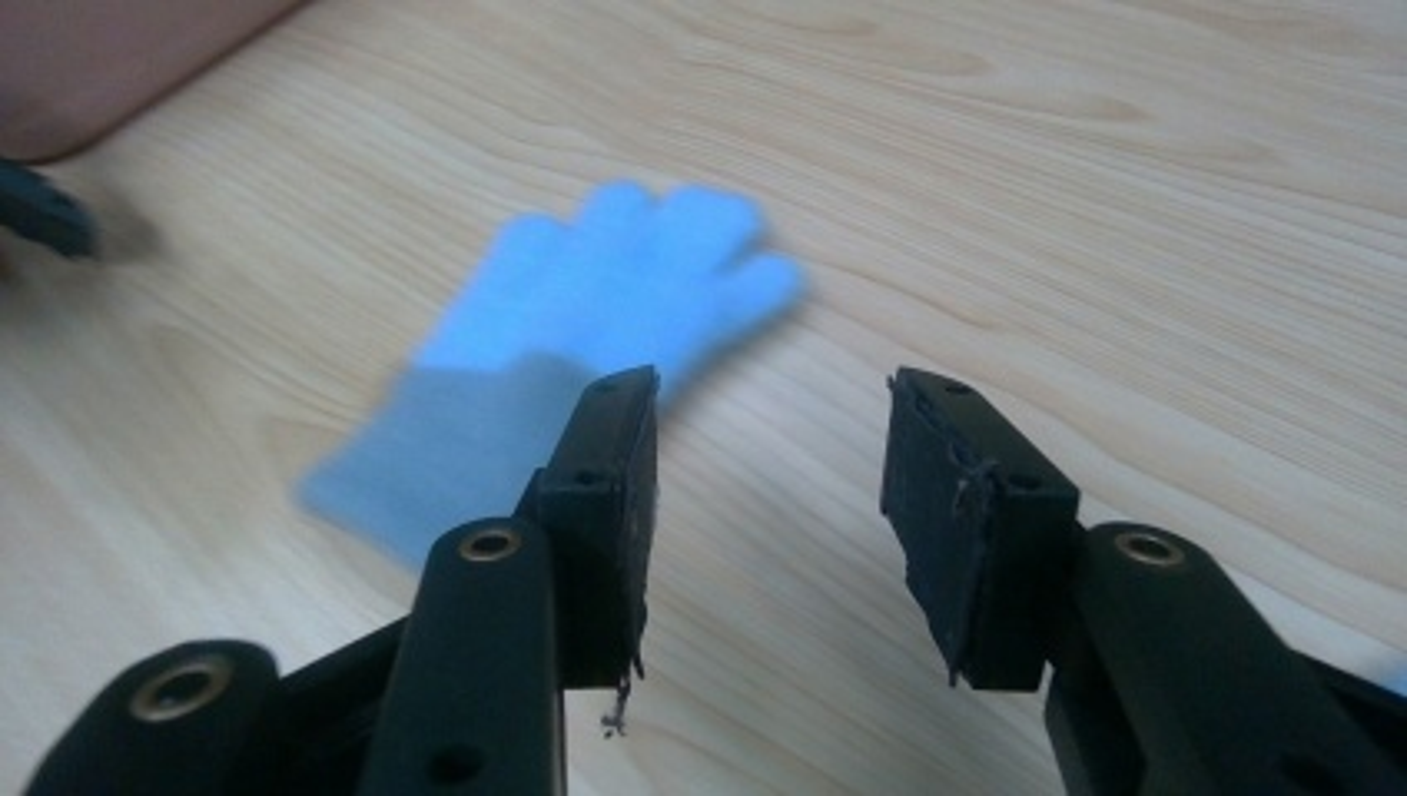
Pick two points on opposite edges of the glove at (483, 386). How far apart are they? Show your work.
Actual span ≈ 13.6 cm
Opposite edges: (303, 507), (756, 205)
Span in the image = √((756 - 303)² + (507 - 205)²) = 544 px
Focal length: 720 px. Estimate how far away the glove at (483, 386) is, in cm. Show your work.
Depth = focal length · actual span / span in the image = 720 · 13.6 / 544 = 18.0 cm
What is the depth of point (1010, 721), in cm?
14.0
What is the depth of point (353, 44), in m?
0.281
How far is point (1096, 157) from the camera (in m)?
0.211
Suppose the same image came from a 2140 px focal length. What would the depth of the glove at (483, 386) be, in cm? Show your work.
Depth = focal length · actual span / span in the image = 2140 · 13.6 / 544 = 53.5 cm
